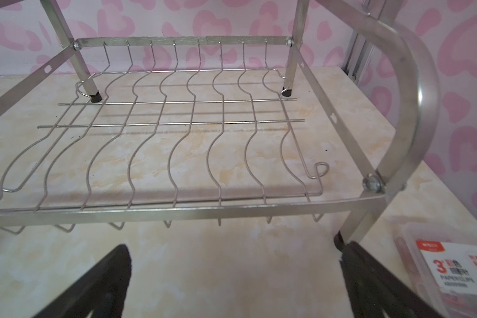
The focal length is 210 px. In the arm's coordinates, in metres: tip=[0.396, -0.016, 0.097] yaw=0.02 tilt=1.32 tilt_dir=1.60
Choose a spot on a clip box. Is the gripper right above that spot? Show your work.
Clip box: pixel (444, 272)
Where the gripper would land: (233, 310)
Error right in the picture ≈ 0.149 m
Error up in the picture ≈ 0.014 m
Picture right, in the arm's axes = (cos(yaw), sin(yaw)) = (cos(0.02), sin(0.02)) = (1.000, 0.020)
Picture up, in the arm's axes = (-sin(yaw), cos(yaw)) = (-0.020, 1.000)
Move = error right * picture right + error up * picture up = 0.149 * (1.000, 0.020) + 0.014 * (-0.020, 1.000) = (0.149, 0.017) m
Target = tip + move = (0.396, -0.016) + (0.149, 0.017) = (0.545, 0.001) m
Length of the move = sqrt(0.149^2 + 0.017^2) = 0.150 m
Lined up (within 0.02 m)? 0.150 >= 0.02, so no
